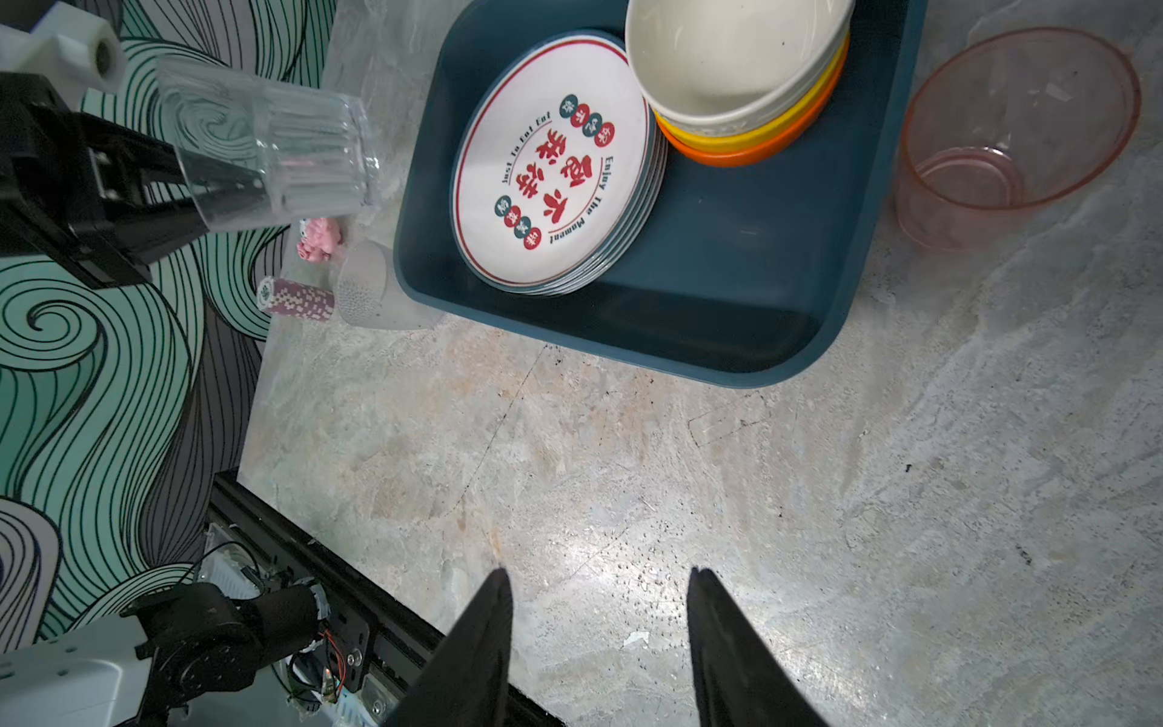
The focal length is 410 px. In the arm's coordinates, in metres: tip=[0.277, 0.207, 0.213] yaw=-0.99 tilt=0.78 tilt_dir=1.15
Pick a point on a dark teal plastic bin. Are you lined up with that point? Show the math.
Dark teal plastic bin: pixel (724, 283)
Going straight down, the gripper lands at: (593, 591)
Gap right in the image ≈ 0.000 m
Gap up in the image ≈ 0.130 m
Image right, in the arm's axes = (cos(yaw), sin(yaw)) = (cos(-0.99), sin(-0.99)) = (0.549, -0.836)
Image up, in the arm's axes = (-sin(yaw), cos(yaw)) = (0.836, 0.549)
Move = gap right * image right + gap up * image up = 0.000 * (0.549, -0.836) + 0.130 * (0.836, 0.549) = (0.109, 0.071) m
Goal = tip + move = (0.277, 0.207) + (0.109, 0.071) = (0.386, 0.278) m
Distance to move = sqrt(0.109^2 + 0.071^2) = 0.130 m
Lined up (within 0.02 m)? 0.130 >= 0.02, so no
